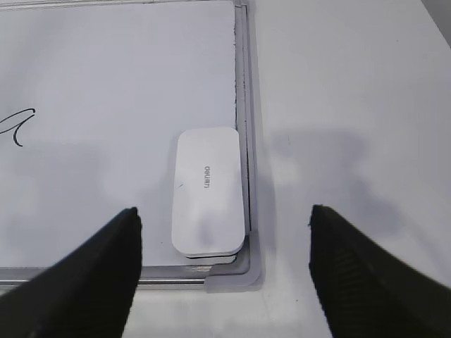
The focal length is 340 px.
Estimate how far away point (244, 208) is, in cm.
32.3
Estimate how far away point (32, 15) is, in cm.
55.2
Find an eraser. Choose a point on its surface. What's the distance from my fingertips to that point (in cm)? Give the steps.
Where the fingertips would meet: pixel (223, 228), depth ≈ 12.1 cm
Eraser: pixel (208, 198), depth ≈ 29.7 cm
Ahead = object depth - fingertip depth = 29.7 - 12.1 = 17.6 cm
Right of the fingertips ≈ -1.5 cm
Down from the fingertips ≈ 1.1 cm
Distance = √(ahead² + right² + down²) = √(17.6² + (-1.5)² + 1.1²) = 17.7 cm
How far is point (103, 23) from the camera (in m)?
0.527
